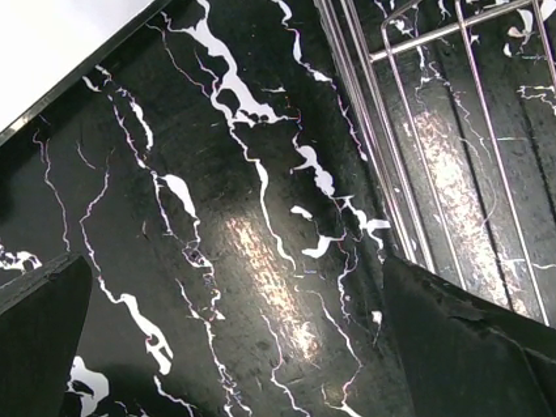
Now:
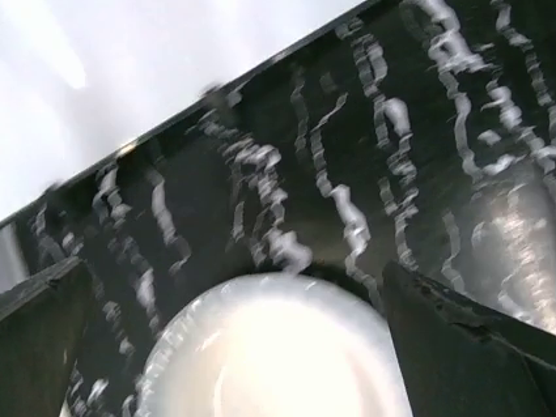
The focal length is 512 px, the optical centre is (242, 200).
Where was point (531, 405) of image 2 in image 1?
on the gripper
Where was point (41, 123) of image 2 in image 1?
out of view
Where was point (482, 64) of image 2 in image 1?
[273, 118]
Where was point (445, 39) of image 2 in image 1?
[221, 87]
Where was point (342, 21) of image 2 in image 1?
[71, 83]
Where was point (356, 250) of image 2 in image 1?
[162, 369]
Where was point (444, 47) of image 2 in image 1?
[221, 98]
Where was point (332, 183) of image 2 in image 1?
[114, 292]
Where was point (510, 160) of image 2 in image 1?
[327, 240]
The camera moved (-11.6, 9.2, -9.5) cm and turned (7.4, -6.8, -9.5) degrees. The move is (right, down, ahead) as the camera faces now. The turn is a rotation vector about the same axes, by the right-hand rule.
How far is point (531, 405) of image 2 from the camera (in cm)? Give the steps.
Same point in image 1: it moves with the camera, so can't triangulate
Estimated depth ≈ 7.4 cm
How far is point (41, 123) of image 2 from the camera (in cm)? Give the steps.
Same point in image 1: out of view, so can't triangulate
Estimated depth ≈ 37.2 cm
